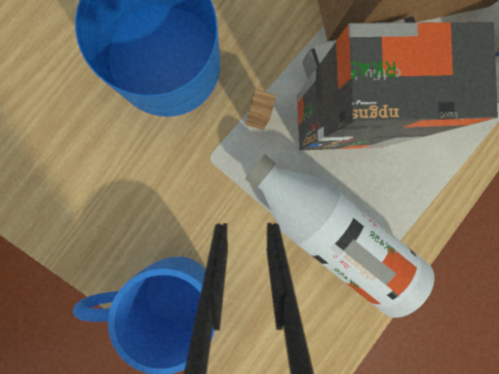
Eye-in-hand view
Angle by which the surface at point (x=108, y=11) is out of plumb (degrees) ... 0 deg
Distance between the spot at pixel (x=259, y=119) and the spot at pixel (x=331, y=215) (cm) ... 10.5 cm
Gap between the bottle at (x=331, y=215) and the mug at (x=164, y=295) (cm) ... 7.8 cm
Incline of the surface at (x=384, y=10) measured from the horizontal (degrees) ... 90 deg
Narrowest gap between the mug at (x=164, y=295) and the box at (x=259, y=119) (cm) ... 14.1 cm
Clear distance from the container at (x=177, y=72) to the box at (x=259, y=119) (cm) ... 4.1 cm
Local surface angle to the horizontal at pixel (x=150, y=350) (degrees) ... 88 deg
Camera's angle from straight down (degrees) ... 4 deg
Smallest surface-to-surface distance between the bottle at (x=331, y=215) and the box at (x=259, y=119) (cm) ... 2.8 cm
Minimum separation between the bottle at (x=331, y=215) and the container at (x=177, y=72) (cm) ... 8.1 cm
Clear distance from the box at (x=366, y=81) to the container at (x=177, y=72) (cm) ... 8.2 cm
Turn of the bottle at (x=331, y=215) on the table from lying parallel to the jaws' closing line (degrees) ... 39 deg
